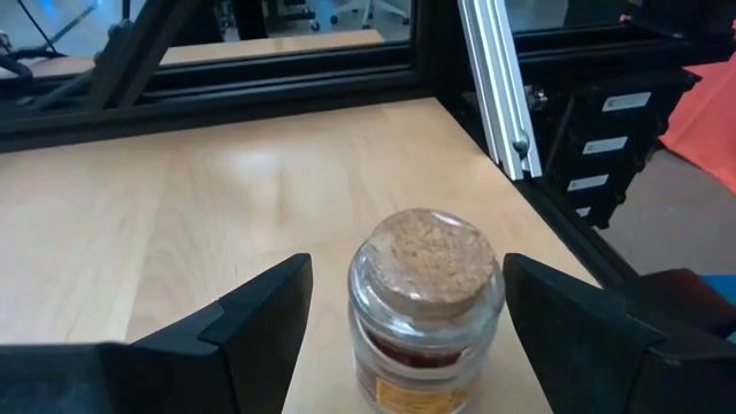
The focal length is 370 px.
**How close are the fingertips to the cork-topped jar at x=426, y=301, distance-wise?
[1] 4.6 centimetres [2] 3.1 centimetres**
[2] 3.1 centimetres

